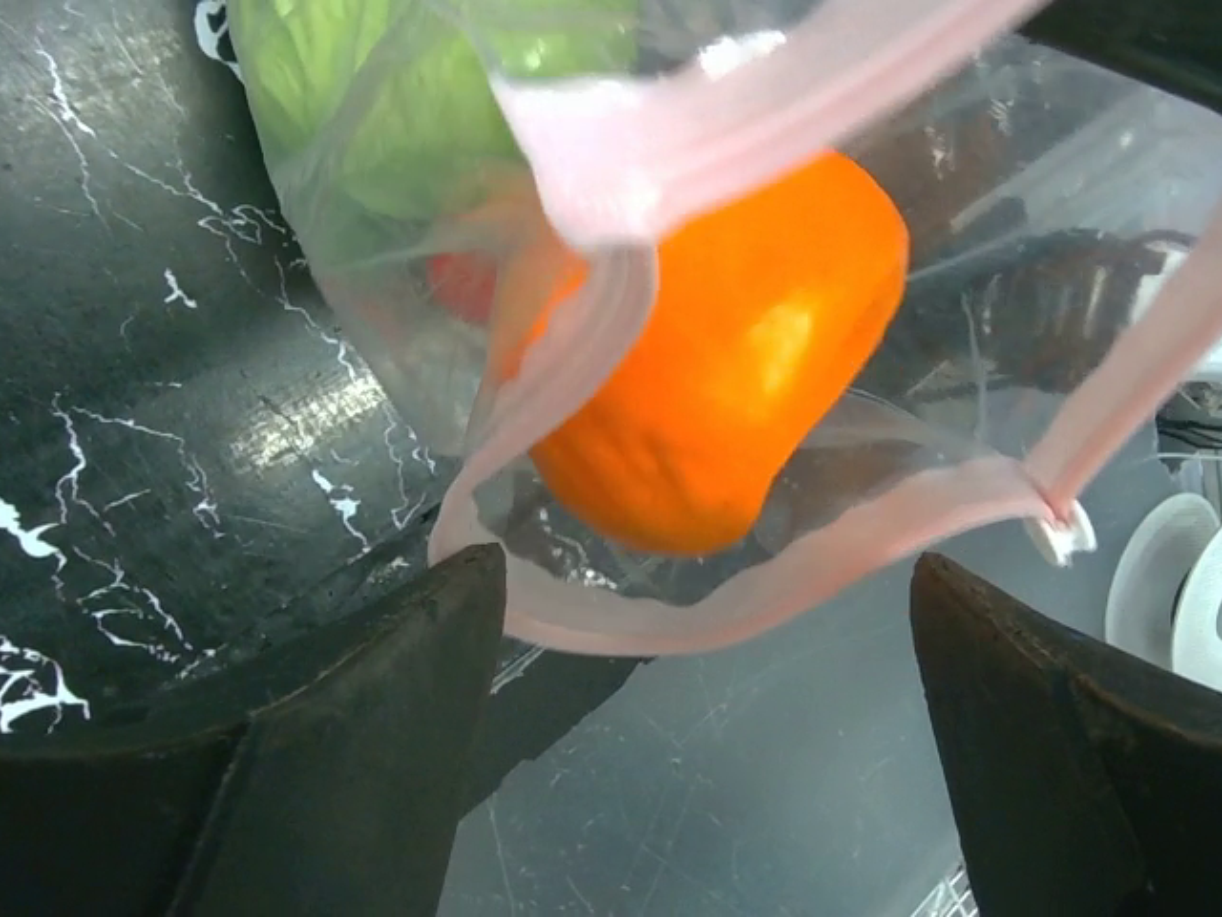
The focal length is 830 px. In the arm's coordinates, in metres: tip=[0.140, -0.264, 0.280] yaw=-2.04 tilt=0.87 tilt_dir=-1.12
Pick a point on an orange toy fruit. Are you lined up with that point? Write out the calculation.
Orange toy fruit: pixel (661, 463)
Where the gripper would land if lowered vertically: (357, 398)
Error right in the picture ≈ -0.017 m (measured parallel to the ground, though from here the point appears right of the landing spot)
Error up in the picture ≈ 0.023 m (measured parallel to the ground, though from here the point appears below the landing spot)
Picture right, in the arm's axes = (cos(yaw), sin(yaw)) = (cos(-2.04), sin(-2.04)) = (-0.452, -0.892)
Picture up, in the arm's axes = (-sin(yaw), cos(yaw)) = (0.892, -0.452)
Move = error right × picture right + error up × picture up = -0.017 × (-0.452, -0.892) + 0.023 × (0.892, -0.452) = (0.028, 0.005) m
Goal = tip + move = (0.140, -0.264) + (0.028, 0.005) = (0.168, -0.259) m
Distance to move = √(0.028² + 0.005²) = 0.028 m
Lined up (within 0.02 m)? 0.028 ≥ 0.02, so no
